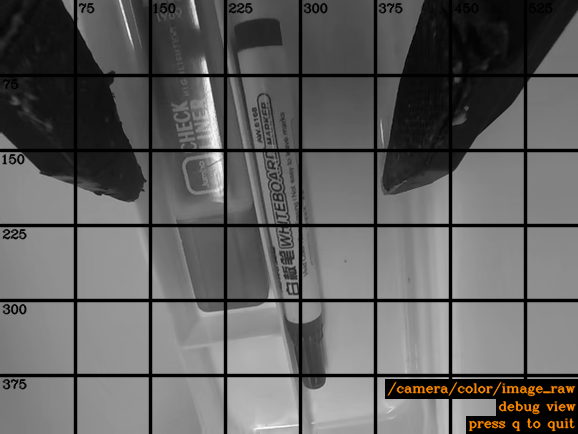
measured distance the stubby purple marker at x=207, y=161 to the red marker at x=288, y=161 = 1 inch
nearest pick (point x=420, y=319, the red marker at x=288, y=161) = the red marker at x=288, y=161
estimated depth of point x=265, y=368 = 6 inches
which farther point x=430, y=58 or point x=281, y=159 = point x=281, y=159
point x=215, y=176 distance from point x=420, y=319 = 4 inches
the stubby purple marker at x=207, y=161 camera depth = 4 inches
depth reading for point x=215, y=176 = 4 inches
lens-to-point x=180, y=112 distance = 4 inches
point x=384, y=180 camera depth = 4 inches
